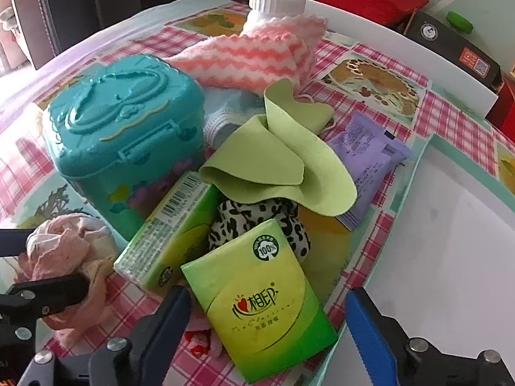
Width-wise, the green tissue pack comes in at 46mm.
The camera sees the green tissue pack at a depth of 109mm.
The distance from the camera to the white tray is 172mm.
